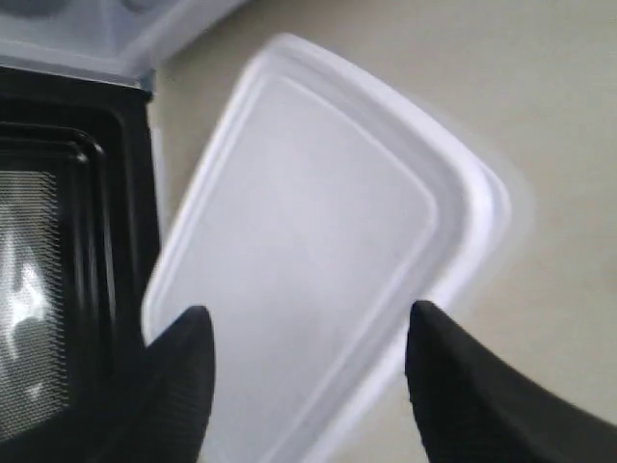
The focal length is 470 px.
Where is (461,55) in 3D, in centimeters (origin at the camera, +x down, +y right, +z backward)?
(-6.8, 6.7, -20.8)

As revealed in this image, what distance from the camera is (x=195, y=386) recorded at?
99 mm

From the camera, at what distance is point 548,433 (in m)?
0.06

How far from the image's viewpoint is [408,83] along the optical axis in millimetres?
226

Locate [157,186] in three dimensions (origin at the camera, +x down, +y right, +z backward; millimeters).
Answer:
(-20, -114, -364)

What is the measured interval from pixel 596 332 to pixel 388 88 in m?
0.14

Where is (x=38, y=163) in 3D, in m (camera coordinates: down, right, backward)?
(-0.032, -0.179, -0.319)

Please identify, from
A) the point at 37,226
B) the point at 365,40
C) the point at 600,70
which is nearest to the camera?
the point at 600,70

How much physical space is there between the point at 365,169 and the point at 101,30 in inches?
8.68

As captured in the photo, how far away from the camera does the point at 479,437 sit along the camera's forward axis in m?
0.07

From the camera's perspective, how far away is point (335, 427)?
0.852ft

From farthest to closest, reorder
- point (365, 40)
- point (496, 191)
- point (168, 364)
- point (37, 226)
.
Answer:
point (37, 226) > point (365, 40) > point (496, 191) > point (168, 364)

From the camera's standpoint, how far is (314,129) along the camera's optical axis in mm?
268

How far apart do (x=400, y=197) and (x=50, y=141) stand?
240 mm

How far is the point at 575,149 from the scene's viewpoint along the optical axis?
0.576ft

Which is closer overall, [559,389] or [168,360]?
[168,360]

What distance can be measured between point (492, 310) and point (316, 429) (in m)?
0.13

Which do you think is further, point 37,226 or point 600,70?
point 37,226

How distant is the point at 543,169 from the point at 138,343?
272mm

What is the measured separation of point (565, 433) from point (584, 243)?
0.420ft

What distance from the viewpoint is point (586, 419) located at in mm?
69

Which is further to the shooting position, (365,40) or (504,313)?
(365,40)

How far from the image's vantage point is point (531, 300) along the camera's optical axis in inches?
7.32
